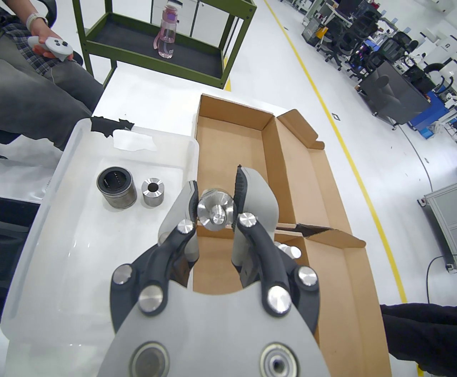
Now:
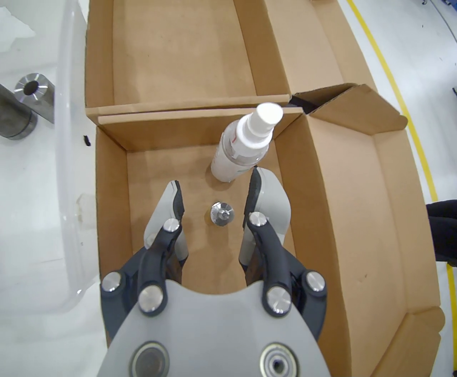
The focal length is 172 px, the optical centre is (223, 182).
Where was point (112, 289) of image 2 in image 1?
on the gripper
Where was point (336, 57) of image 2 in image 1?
[321, 190]
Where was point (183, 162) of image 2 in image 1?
[224, 249]
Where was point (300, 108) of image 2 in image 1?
[301, 233]
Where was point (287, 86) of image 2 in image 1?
[294, 219]
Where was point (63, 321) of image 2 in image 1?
hidden
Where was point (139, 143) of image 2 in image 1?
[203, 234]
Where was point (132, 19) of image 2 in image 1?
[205, 148]
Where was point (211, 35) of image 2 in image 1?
[249, 168]
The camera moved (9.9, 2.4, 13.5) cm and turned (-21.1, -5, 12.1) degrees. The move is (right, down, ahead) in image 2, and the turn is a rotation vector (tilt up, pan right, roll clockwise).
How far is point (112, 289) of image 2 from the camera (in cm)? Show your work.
In image 1: it moves with the camera, so can't triangulate
Depth ≈ 6.5 cm
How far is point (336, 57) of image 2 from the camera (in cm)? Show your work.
In image 1: (321, 190)
Lens distortion: too large to triangulate
Depth ≈ 31.9 cm
